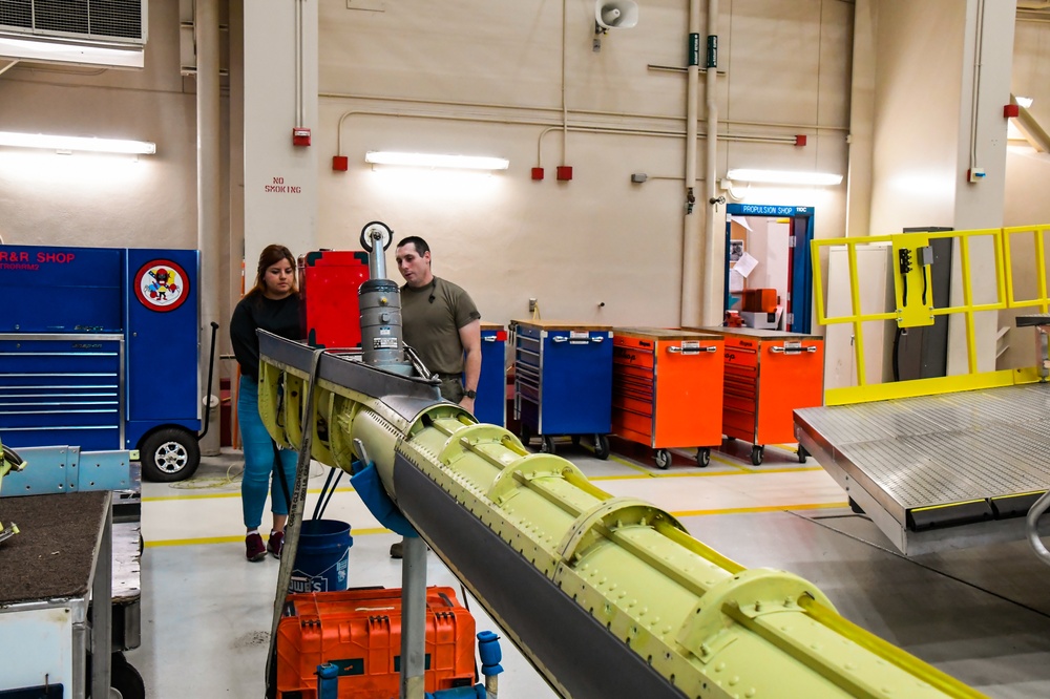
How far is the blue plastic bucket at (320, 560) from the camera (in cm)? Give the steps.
Opposite edges: (320, 519), (320, 591)
True size ≈ 28.6 cm
Size in the image = 591 - 519 = 72 px
Focal length ≈ 840 px
Distance from the camera = focal length × true size / size in the image = 840 × 28.6 / 72 = 333.7 cm
